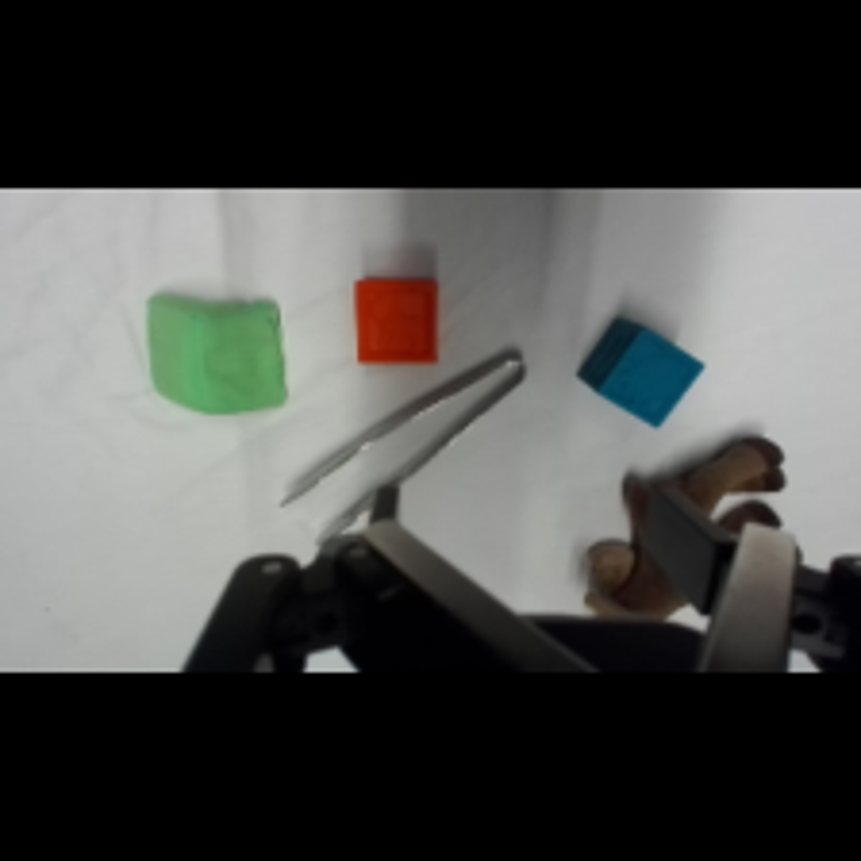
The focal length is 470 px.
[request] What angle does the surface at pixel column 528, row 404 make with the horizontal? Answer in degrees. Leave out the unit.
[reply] 0
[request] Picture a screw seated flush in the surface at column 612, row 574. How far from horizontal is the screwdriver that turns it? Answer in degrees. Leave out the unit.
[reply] 82
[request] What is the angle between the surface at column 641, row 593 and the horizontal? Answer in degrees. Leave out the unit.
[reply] 53
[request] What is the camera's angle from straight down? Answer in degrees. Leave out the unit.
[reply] 18
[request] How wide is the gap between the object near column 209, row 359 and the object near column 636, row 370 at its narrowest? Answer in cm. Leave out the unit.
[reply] 23.3
